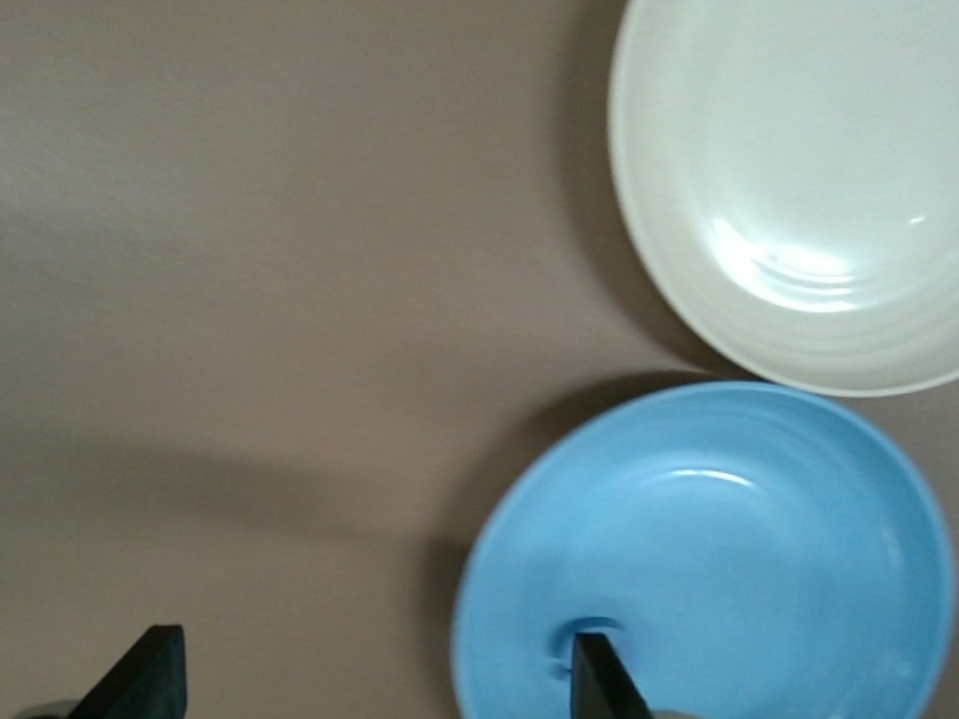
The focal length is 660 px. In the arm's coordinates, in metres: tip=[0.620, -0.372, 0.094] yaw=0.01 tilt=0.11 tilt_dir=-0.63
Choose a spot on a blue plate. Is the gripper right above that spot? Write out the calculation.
Blue plate: pixel (734, 526)
Where the gripper would land: (373, 533)
Gap right in the image ≈ 0.147 m
Gap up in the image ≈ -0.002 m
Image right, in the arm's axes = (cos(yaw), sin(yaw)) = (cos(0.01), sin(0.01)) = (1.000, 0.010)
Image up, in the arm's axes = (-sin(yaw), cos(yaw)) = (-0.010, 1.000)
Move = gap right · image right + gap up · image up = 0.147 · (1.000, 0.010) + (-0.002) · (-0.010, 1.000) = (0.147, -0.001) m
Target = tip + move = (0.620, -0.372) + (0.147, -0.001) = (0.767, -0.373) m
Length of the move = √(0.147² + (-0.001)²) = 0.147 m
Lined up (within 0.02 m)? 0.147 ≥ 0.02, so no
